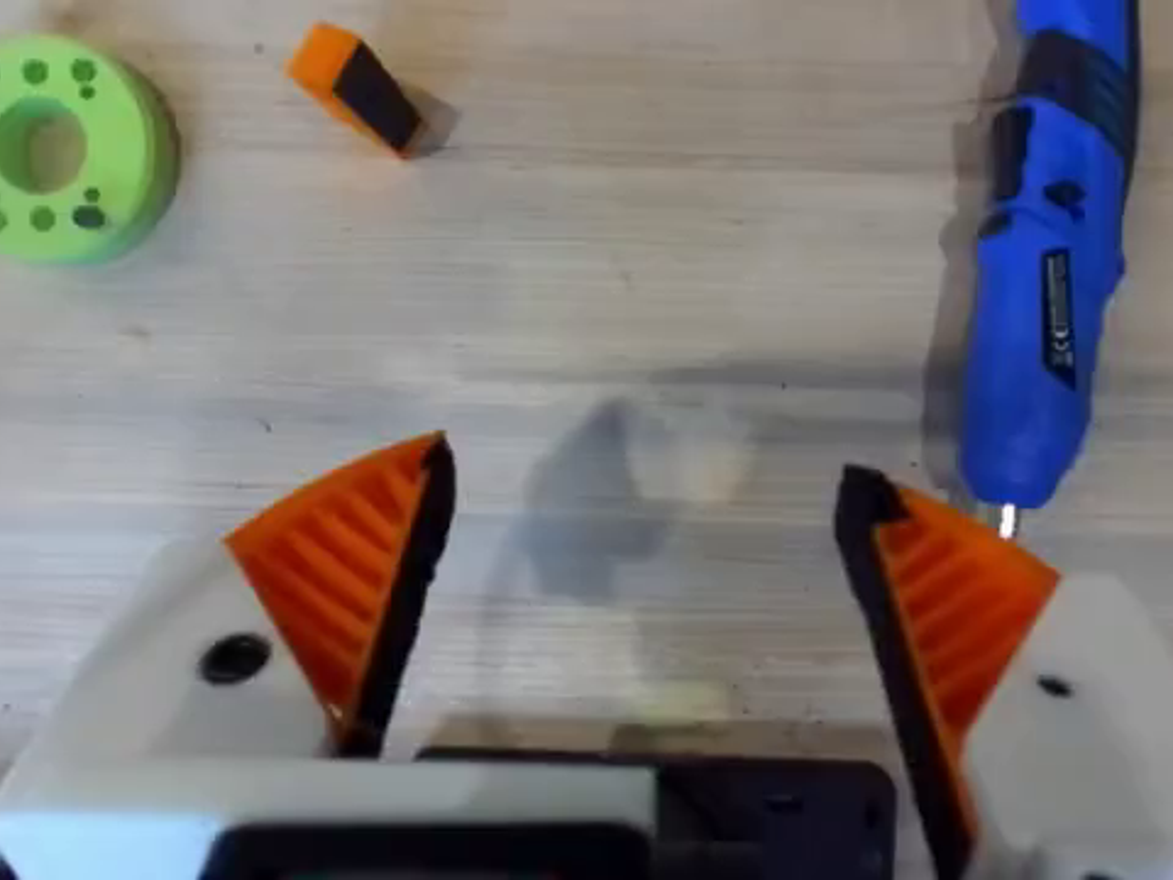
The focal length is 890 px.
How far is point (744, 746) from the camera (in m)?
0.37
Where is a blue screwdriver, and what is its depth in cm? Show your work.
Location: (1056, 245)
Edges: (976, 249), (1121, 265)
Apparent size = √((1121 - 976)² + (265 - 249)²) = 146 px
True size ≈ 5.2 cm
Depth = focal length · true size / apparent size = 890 · 5.2 / 146 = 31.7 cm
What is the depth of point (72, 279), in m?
0.37
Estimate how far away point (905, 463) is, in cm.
36.8
